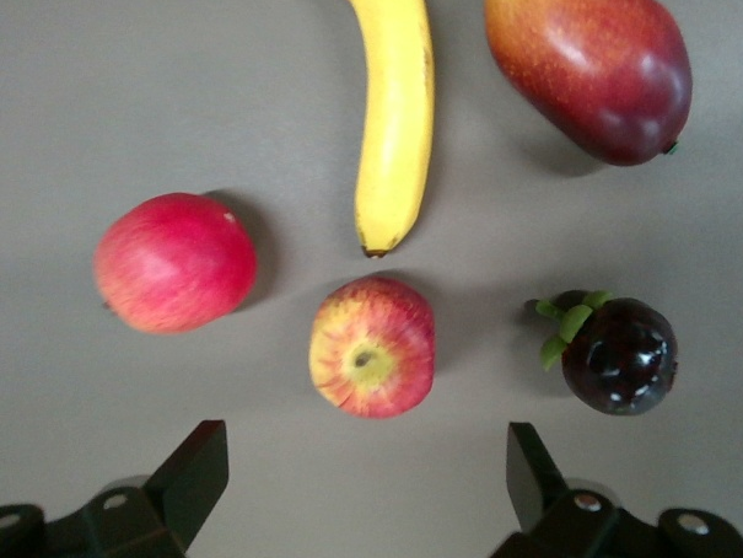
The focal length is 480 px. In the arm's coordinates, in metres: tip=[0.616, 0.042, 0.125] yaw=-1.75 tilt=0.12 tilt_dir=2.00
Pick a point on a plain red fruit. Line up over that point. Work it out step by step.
Plain red fruit: at (176, 262)
Spot straight below the gripper: (391, 368)
Offset right in the image ≈ -0.103 m
Offset up in the image ≈ 0.057 m
Image right, in the arm's axes = (cos(yaw), sin(yaw)) = (cos(-1.75), sin(-1.75)) = (-0.178, -0.984)
Image up, in the arm's axes = (-sin(yaw), cos(yaw)) = (0.984, -0.178)
Move = offset right × image right + offset up × image up = -0.103 × (-0.178, -0.984) + 0.057 × (0.984, -0.178) = (0.074, 0.091) m
New position = tip + move = (0.616, 0.042) + (0.074, 0.091) = (0.690, 0.133) m
Length of the move = √(0.074² + 0.091²) = 0.117 m
Lined up before moving (within 0.02 m)? 0.117 ≥ 0.02, so no
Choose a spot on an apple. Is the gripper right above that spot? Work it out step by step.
Apple: at (372, 336)
Spot straight below the gripper: (391, 368)
Offset right in the image ≈ -0.009 m
Offset up in the image ≈ 0.017 m
Image right, in the arm's axes = (cos(yaw), sin(yaw)) = (cos(-1.75), sin(-1.75)) = (-0.178, -0.984)
Image up, in the arm's axes = (-sin(yaw), cos(yaw)) = (0.984, -0.178)
Move = offset right × image right + offset up × image up = -0.009 × (-0.178, -0.984) + 0.017 × (0.984, -0.178) = (0.018, 0.006) m
New position = tip + move = (0.616, 0.042) + (0.018, 0.006) = (0.634, 0.048) m
Length of the move = √(0.018² + 0.006²) = 0.019 m
Lined up (within 0.02 m)? 0.019 < 0.02, so yes
